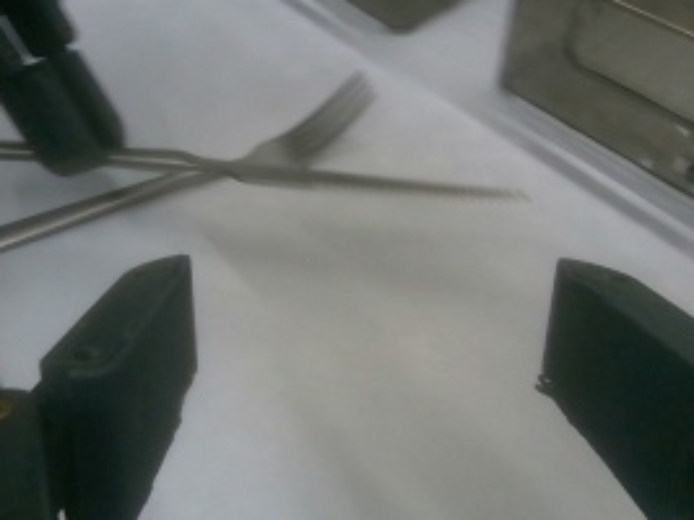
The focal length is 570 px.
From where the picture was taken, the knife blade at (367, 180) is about 24.5cm away.
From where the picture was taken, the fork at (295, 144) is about 25.6cm away.
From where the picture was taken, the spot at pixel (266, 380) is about 19.3cm away.
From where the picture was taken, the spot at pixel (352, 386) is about 19.1cm away.
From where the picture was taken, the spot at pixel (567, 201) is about 23.4cm away.
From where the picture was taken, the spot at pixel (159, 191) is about 24.3cm away.
